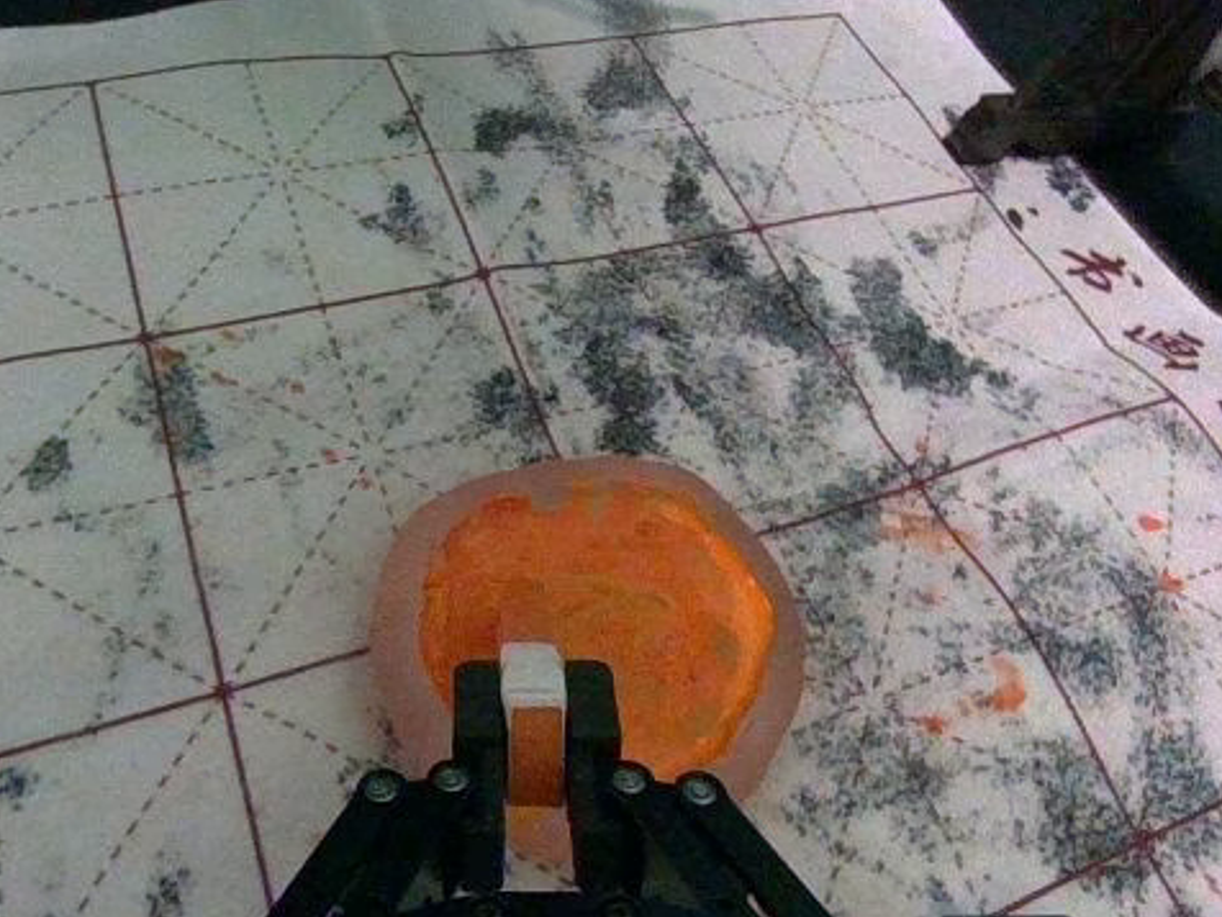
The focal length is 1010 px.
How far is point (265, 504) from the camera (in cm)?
25.1
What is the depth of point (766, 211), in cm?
34.1
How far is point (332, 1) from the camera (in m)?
0.36
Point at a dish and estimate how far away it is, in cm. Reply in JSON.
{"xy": [417, 638], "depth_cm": 22.1}
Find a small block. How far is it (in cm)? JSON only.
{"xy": [535, 684], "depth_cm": 14.8}
